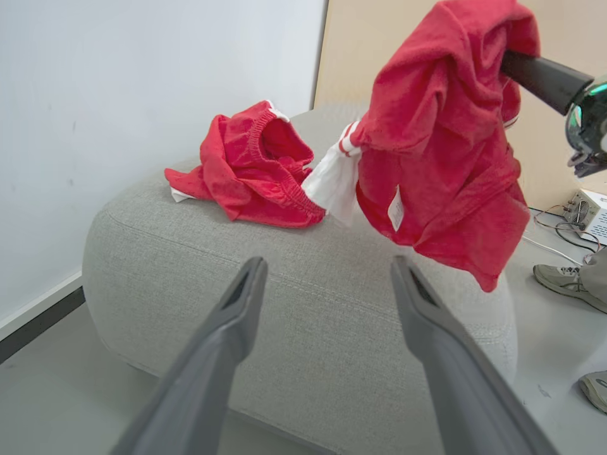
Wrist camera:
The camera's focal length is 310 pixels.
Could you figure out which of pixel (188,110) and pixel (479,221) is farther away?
pixel (188,110)
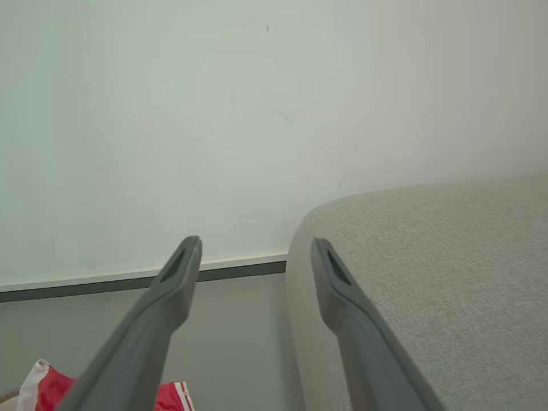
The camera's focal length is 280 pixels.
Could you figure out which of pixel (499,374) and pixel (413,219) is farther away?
pixel (413,219)
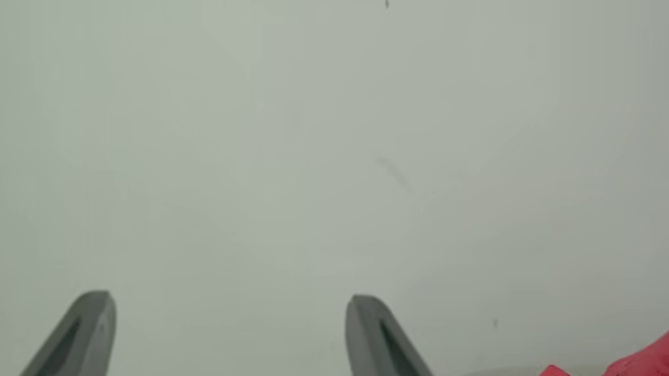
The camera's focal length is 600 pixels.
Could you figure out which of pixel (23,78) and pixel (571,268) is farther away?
pixel (571,268)
